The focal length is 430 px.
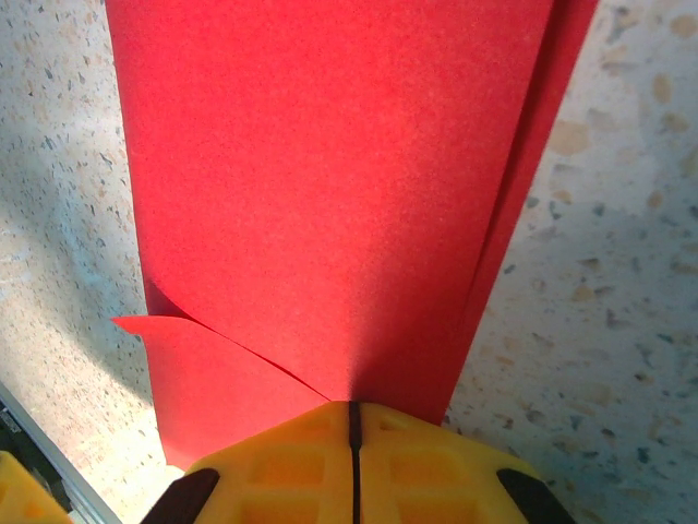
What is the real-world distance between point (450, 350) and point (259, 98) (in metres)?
0.057

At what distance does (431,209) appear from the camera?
0.215ft

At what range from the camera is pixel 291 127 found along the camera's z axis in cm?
7.7

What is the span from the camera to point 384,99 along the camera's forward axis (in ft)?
0.210

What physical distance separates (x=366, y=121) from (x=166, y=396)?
0.132 meters

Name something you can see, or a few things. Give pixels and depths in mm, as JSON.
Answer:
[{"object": "paper", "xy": [338, 186], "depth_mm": 75}]

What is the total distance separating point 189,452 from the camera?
0.161 metres

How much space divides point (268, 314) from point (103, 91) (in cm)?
7.6

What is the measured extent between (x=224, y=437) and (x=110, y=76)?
0.361 feet

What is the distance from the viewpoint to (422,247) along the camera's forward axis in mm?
69

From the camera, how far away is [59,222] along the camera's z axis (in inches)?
6.53

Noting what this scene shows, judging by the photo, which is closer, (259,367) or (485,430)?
(485,430)

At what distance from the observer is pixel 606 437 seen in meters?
0.062

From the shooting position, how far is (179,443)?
0.164 meters

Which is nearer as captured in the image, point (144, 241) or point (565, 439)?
point (565, 439)

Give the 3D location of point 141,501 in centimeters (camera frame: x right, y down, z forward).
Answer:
(-11.7, 13.1, 23.6)

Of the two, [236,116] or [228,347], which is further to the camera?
[228,347]

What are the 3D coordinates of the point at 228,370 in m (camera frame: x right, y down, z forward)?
(-0.034, 0.029, 0.120)
